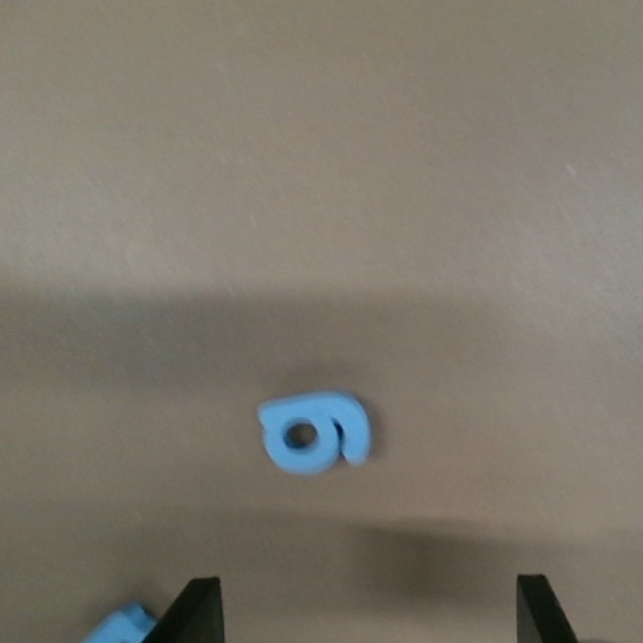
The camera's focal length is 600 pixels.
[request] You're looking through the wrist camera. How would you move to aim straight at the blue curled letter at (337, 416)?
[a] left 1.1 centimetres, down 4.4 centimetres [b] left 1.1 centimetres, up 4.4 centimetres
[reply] b
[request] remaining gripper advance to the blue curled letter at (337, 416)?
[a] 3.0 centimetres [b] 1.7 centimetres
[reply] a
